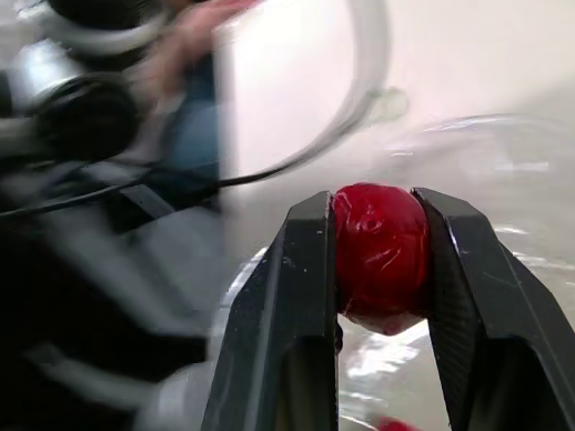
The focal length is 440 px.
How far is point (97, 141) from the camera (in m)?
0.265
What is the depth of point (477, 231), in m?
0.074
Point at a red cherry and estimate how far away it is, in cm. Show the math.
Position in the image: (381, 220)
Endpoints: (378, 186), (386, 334)
Size in pixels = √((386 − 378)² + (334 − 186)²) = 148 px
True size ≈ 2.9 cm
Distance from the camera = focal length × true size / size in pixels = 440 × 2.9 / 148 = 8.6 cm
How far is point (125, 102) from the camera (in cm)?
26.5
